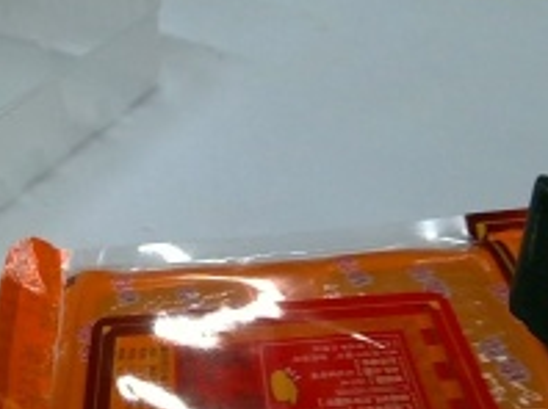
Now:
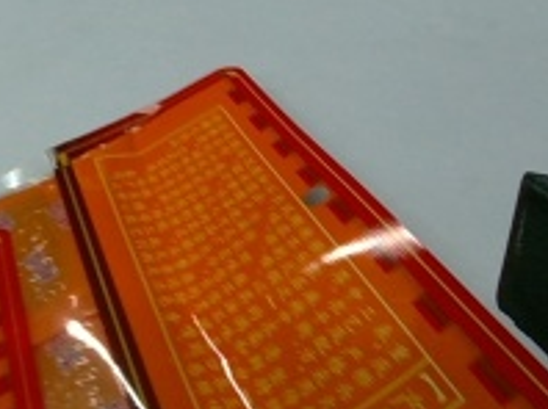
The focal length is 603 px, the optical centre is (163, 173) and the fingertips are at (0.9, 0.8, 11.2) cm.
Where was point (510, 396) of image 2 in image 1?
out of view
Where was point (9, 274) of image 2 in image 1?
[464, 356]
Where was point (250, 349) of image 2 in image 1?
out of view
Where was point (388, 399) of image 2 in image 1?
out of view
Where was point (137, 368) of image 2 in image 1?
out of view
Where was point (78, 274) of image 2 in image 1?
out of view
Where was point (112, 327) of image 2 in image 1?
out of view
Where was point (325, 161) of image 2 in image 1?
out of view
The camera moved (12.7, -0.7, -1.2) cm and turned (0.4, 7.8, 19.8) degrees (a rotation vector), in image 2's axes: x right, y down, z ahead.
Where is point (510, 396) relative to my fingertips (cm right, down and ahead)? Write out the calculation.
In image 1: out of view, so can't triangulate
Estimated depth ≈ 12.9 cm
Right of the camera = (x - centre x) * depth / focal length = (510 - 163) * 12.9 / 603 = 7.4 cm
Down from the camera = (y - centre y) * depth / focal length = (396 - 173) * 12.9 / 603 = 4.8 cm
From the fingertips = (right, down, depth) - fingertips = (7.4, 4.8, 12.9) - (0.9, 0.8, 11.2) = (6.5, 4.0, 1.7) cm
Is that point where the fingertips would close? no
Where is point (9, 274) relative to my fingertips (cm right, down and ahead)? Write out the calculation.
In image 1: (464, 356)
Lens distortion: small
Without the rotation = (464, 356) rotated by (-0.4, -7.8, -19.8) degrees = (410, 257)
Shift in x = 410 - 9 = 401 px
Pixels from centre = 410 - 163 = 247 px
Depth = (focal length * move right - pixels from centre * move ahead) / shift = (603 * 12.7 - 247 * (-1.2)) / 401 = (7658.1 - (-296.4)) / 401 = 7954.5 / 401 = 19.8 cm
Right of the camera = (x - centre x) * depth / focal length = (9 - 163) * 19.8 / 603 = -5.1 cm
Down from the camera = (y - centre y) * depth / focal length = (274 - 173) * 19.8 / 603 = 3.3 cm
From the fingertips = (right, down, depth) - fingertips = (-5.1, 3.3, 19.8) - (0.9, 0.8, 11.2) = (-6.0, 2.5, 8.6) cm
Is that point where the fingertips would close? no
